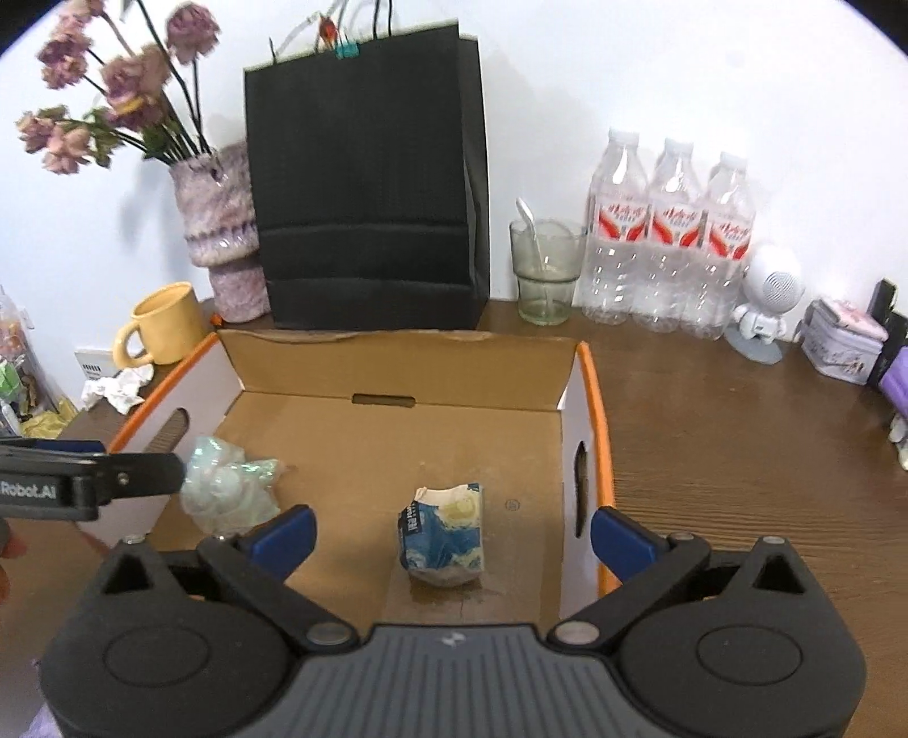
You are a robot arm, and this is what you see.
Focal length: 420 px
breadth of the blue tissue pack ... 0.048m
